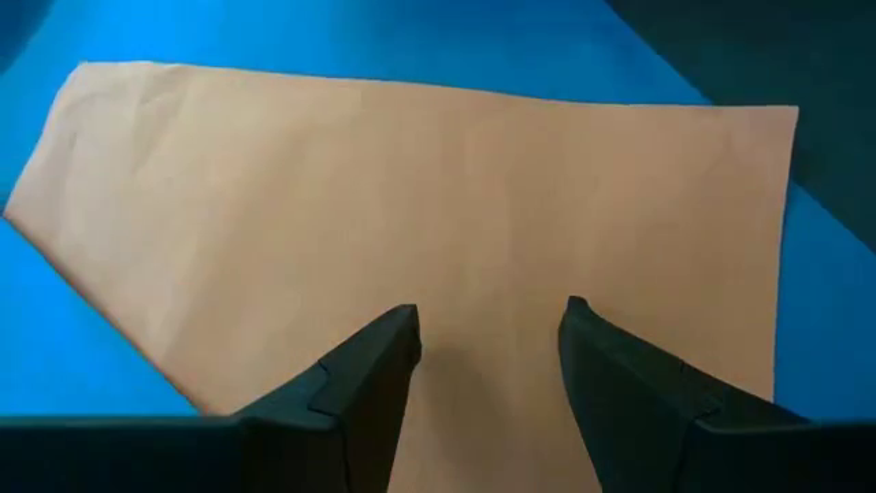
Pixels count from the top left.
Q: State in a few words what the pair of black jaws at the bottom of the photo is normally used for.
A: Gripping and picking up objects
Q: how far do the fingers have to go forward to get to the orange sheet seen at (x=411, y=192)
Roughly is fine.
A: 32 millimetres
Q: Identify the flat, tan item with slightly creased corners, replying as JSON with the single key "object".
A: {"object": "sheet of paper"}
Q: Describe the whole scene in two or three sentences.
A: A plain tan sheet that looks like paper lies on a bright blue surface, with a dark area in the upper right corner. Two black gripper fingers reach in from the bottom edge, over the sheet. Nothing else is resting on the sheet.
